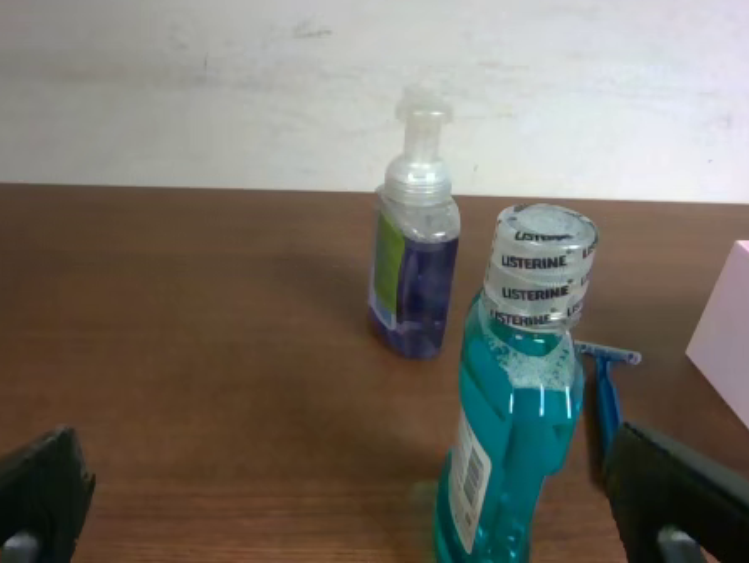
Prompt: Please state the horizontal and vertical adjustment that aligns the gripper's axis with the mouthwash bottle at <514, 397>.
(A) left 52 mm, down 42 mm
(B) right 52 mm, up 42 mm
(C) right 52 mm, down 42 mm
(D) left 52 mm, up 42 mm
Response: C

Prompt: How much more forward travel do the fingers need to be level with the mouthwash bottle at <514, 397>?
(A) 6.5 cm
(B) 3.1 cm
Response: A

